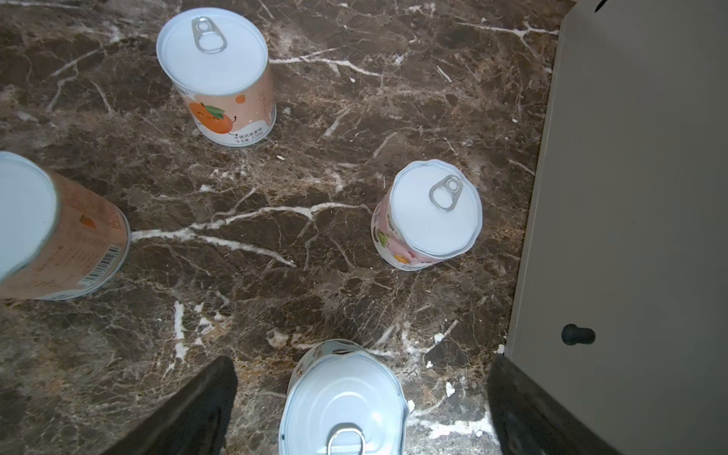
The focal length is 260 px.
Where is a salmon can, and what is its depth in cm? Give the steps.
Location: (428, 214)
Endpoints: (406, 166), (442, 260)
Apparent size = sqrt((442 - 406)**2 + (260 - 166)**2) = 101 px
Actual size ~ 7.1 cm
Depth = focal length * actual size / apparent size = 260 * 7.1 / 101 = 18.3 cm
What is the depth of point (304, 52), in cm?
28.1
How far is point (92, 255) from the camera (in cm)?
16.8
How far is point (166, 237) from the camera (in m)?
0.206
